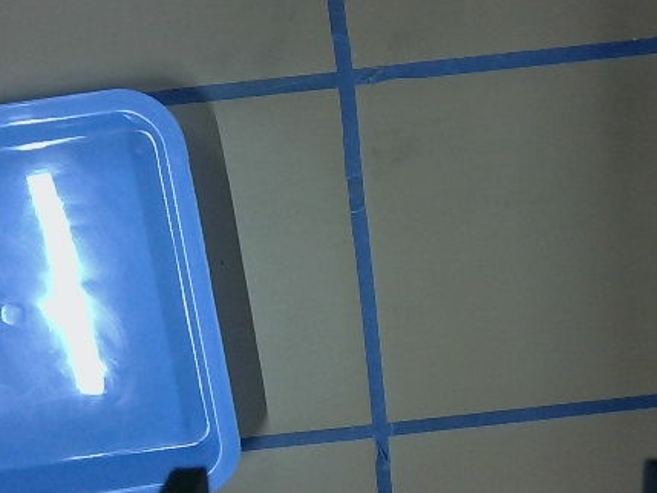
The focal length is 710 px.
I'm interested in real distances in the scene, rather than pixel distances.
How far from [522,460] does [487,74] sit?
0.267 metres

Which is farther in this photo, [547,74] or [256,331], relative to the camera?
[256,331]

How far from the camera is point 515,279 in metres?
0.467

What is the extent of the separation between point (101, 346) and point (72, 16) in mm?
212

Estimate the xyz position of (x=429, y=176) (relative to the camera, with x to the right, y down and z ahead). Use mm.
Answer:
(65, -45, 454)

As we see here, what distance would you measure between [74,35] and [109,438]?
0.267 m

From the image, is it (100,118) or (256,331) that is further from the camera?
(256,331)

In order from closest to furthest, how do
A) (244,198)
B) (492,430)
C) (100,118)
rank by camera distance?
(100,118), (244,198), (492,430)

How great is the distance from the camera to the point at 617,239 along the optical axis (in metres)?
0.459

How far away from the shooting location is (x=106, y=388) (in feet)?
1.612

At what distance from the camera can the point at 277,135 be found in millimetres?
450

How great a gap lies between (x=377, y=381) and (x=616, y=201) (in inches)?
7.82

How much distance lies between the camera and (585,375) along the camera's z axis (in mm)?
482

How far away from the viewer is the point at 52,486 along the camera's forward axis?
1.607 feet

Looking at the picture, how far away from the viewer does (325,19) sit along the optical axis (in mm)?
433

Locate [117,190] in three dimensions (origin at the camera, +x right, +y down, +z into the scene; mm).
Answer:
(-134, -36, 460)

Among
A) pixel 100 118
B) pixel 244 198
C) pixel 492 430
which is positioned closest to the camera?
pixel 100 118

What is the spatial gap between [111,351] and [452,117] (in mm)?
272

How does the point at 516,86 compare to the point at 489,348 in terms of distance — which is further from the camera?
the point at 489,348

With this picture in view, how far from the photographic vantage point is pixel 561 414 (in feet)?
1.602

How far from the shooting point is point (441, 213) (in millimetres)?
459

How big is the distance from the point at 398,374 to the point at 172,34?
26.4cm

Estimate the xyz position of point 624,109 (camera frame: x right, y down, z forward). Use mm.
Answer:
(187, -87, 440)
